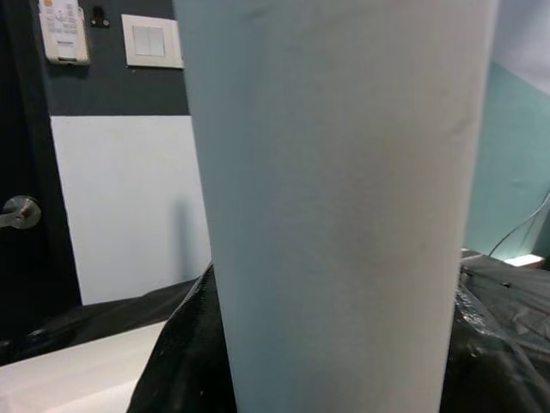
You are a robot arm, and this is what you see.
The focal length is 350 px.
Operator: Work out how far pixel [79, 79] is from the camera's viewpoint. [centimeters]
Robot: 57.2 centimeters
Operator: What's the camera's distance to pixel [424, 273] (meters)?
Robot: 0.054 meters
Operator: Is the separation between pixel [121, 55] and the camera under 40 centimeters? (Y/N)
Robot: N
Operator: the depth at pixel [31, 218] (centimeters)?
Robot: 58.2 centimeters
